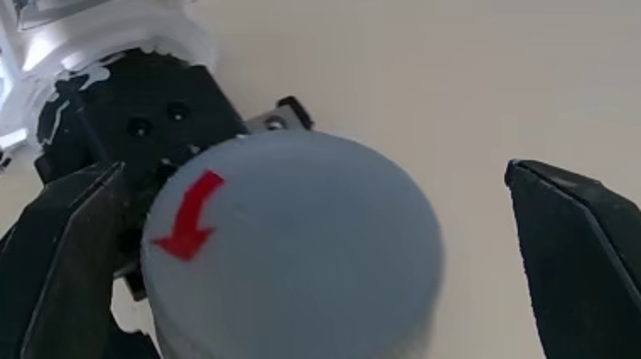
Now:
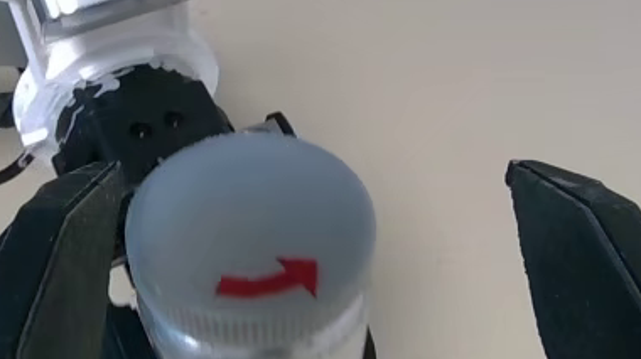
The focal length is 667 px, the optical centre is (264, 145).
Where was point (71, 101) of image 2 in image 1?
[54, 96]
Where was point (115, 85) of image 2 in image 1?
[104, 74]
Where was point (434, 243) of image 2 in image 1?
[460, 235]
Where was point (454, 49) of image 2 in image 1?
[463, 26]
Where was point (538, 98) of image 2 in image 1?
[558, 74]
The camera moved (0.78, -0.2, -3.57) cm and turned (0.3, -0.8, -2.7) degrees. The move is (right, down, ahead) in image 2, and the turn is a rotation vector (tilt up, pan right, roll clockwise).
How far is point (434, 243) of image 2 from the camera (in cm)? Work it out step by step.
In image 1: (460, 235)
Lens distortion: small
Without the rotation = (460, 235) rotated by (-0.3, 0.8, 2.7) degrees = (466, 248)
Parallax in x = 466 − 434 = 32 px
Pixels from centre = 466 − 264 = 202 px
Depth = (focal length × move right − pixels from centre × move ahead) ÷ parallax = (667 × 0.78 − 202 × (-3.57)) ÷ 32 = (520.26 − (-721.14)) ÷ 32 = 1241.4 ÷ 32 = 38.8 cm
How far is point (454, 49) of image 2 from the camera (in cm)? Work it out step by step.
In image 1: (463, 26)
Lens distortion: small
Without the rotation = (463, 26) rotated by (-0.3, 0.8, 2.7) degrees = (478, 39)
Parallax in x = 478 − 454 = 24 px
Pixels from centre = 478 − 264 = 214 px
Depth = (focal length × move right − pixels from centre × move ahead) ÷ parallax = (667 × 0.78 − 214 × (-3.57)) ÷ 24 = (520.26 − (-763.98)) ÷ 24 = 1284.24 ÷ 24 = 53.5 cm
